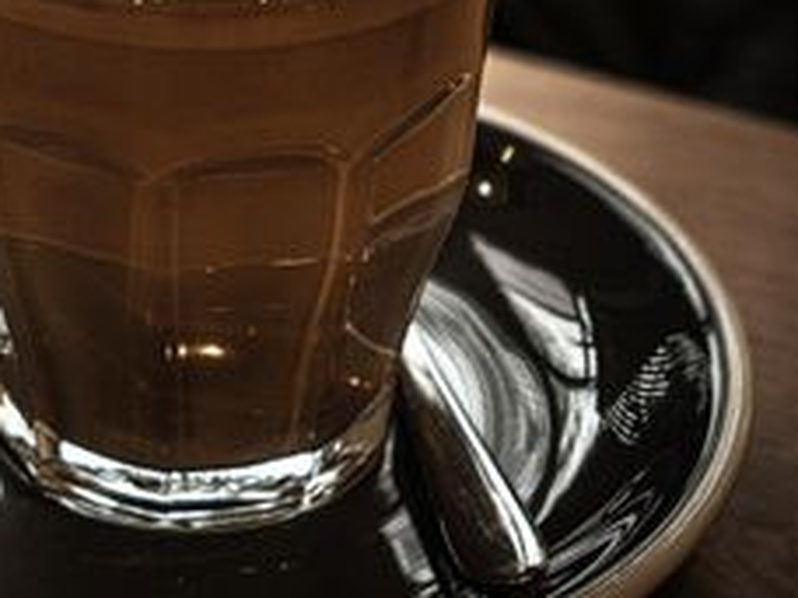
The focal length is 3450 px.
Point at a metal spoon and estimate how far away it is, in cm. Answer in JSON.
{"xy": [467, 480], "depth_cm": 43.8}
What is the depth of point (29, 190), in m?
0.434
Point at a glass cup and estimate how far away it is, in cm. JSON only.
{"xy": [190, 204], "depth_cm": 42.3}
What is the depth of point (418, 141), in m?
0.432
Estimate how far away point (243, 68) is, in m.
0.404
